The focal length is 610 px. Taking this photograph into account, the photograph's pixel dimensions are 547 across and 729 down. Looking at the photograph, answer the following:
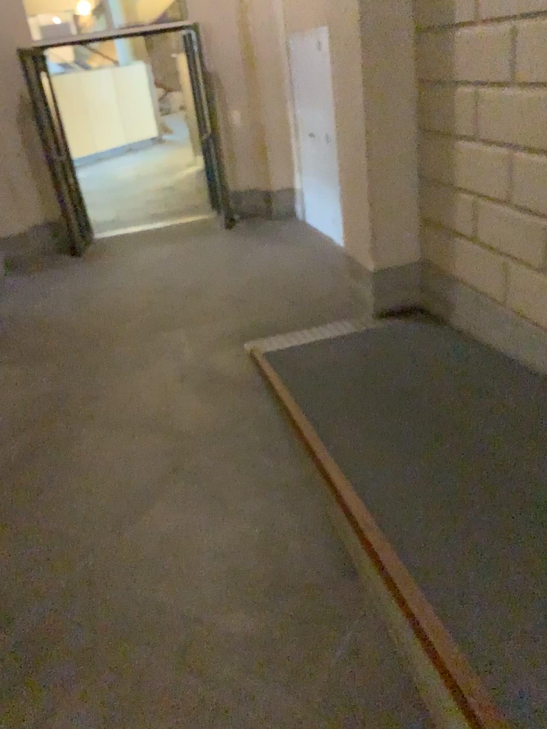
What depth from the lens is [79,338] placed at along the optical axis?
185 inches

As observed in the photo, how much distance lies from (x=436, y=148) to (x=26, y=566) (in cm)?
311

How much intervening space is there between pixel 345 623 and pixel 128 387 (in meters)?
2.26

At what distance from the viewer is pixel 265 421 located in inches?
130

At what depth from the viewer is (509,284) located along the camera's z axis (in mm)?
3213

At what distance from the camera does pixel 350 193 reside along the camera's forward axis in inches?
162

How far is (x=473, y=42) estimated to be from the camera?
3.02 m

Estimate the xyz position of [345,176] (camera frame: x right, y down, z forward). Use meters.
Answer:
(0.48, -1.20, 4.09)

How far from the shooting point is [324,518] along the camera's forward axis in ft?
8.36

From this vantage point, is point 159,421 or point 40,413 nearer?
point 159,421

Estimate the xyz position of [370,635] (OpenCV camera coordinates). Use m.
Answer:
(0.32, 0.92, 2.03)

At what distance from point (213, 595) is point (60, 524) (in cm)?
89

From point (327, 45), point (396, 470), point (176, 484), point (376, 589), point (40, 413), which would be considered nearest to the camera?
point (376, 589)

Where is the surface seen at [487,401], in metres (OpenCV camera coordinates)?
(1.02, 0.21, 2.91)

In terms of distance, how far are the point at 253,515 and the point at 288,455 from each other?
0.43 meters

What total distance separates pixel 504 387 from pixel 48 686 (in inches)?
91.3

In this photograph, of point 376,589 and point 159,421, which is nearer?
point 376,589

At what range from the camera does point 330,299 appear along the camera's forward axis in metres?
4.74

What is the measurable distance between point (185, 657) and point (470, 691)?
38.6 inches

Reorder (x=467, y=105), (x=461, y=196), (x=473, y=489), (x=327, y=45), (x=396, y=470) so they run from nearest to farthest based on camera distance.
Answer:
1. (x=473, y=489)
2. (x=396, y=470)
3. (x=467, y=105)
4. (x=461, y=196)
5. (x=327, y=45)

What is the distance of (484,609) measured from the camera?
175 cm

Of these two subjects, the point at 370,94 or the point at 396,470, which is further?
the point at 370,94

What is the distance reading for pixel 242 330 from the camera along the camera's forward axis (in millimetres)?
4449
